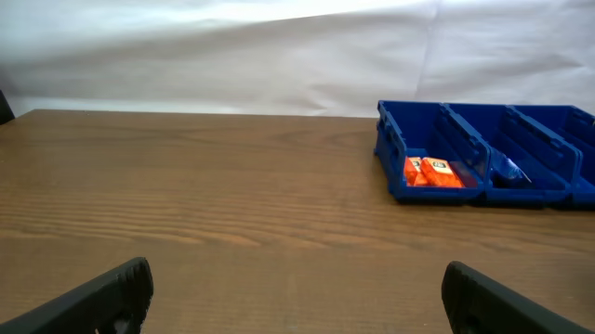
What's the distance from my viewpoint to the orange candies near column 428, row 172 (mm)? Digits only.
384
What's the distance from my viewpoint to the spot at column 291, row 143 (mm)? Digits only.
511
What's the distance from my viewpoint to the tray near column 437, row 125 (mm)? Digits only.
456
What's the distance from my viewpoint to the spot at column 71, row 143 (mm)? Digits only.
495
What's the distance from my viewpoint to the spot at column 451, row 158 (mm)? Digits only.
411
